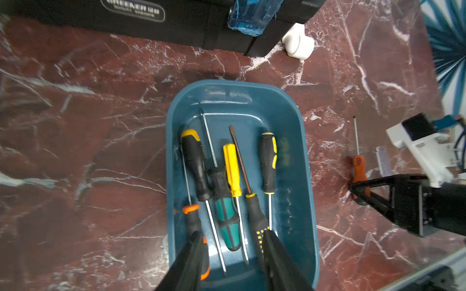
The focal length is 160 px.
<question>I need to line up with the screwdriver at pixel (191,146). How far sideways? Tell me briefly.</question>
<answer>Maybe 5.0 cm left.</answer>
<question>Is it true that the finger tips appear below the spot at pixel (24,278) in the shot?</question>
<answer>No.</answer>
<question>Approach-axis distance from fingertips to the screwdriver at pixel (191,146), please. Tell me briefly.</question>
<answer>Something like 11.5 cm.</answer>
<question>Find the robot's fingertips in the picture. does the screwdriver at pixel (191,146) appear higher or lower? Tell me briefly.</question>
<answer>The screwdriver at pixel (191,146) is higher in the picture.</answer>
